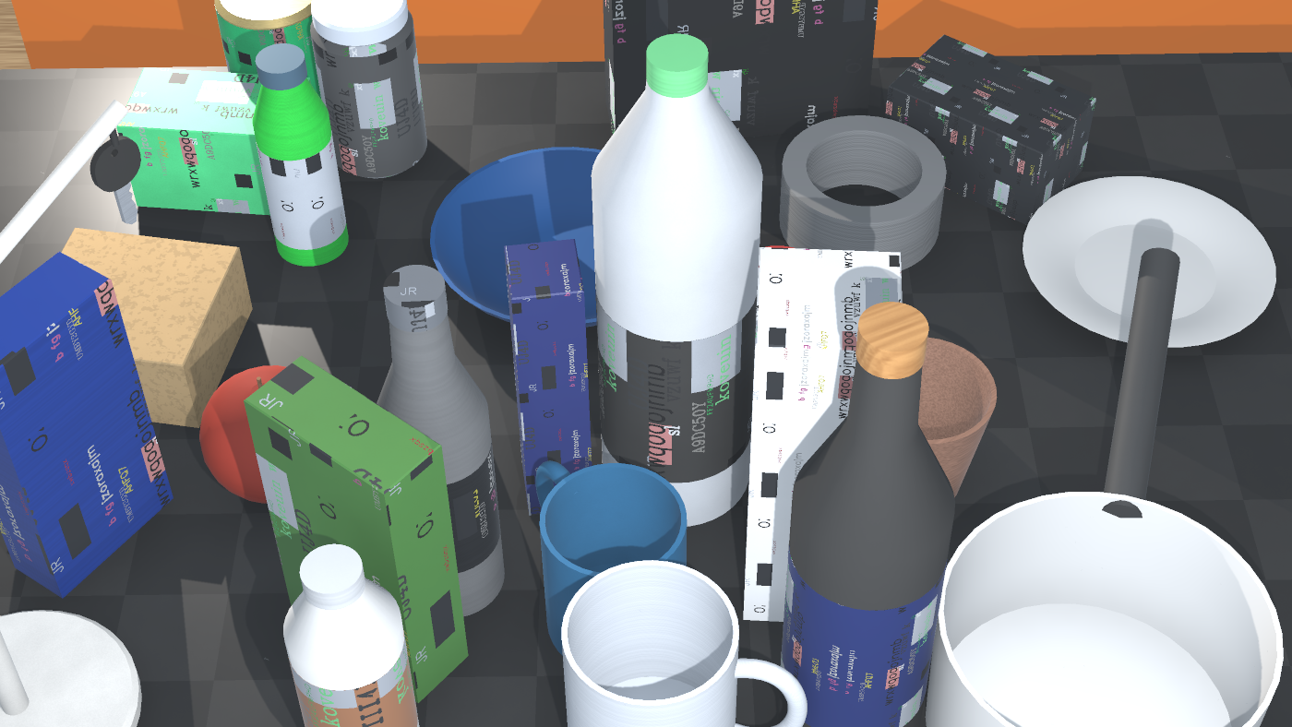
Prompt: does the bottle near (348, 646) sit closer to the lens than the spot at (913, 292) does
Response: yes

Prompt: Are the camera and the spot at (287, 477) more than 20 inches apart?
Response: yes

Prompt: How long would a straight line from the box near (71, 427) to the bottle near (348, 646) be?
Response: The box near (71, 427) and the bottle near (348, 646) are 9 inches apart.

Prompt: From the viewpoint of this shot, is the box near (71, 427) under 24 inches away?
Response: no

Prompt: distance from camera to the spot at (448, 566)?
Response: From where the picture was taken, the spot at (448, 566) is about 41 inches away.

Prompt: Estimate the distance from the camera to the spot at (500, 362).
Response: The camera depth at the spot at (500, 362) is 49 inches.

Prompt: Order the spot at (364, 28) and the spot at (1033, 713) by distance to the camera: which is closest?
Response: In this photo, of the spot at (364, 28) and the spot at (1033, 713), the one closer to the camera is the spot at (1033, 713).

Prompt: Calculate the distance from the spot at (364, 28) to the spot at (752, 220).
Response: Between the spot at (364, 28) and the spot at (752, 220), the distance is 15 inches.

